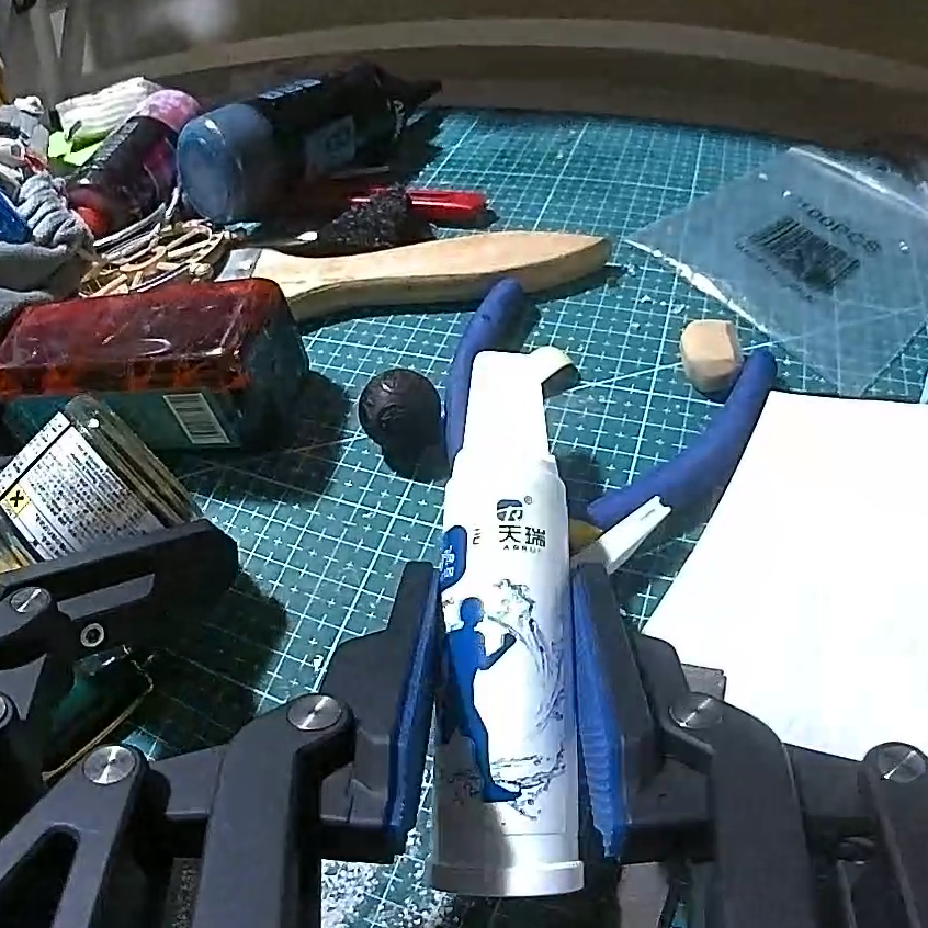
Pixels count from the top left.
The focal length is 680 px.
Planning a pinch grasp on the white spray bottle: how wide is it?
About 20 mm.
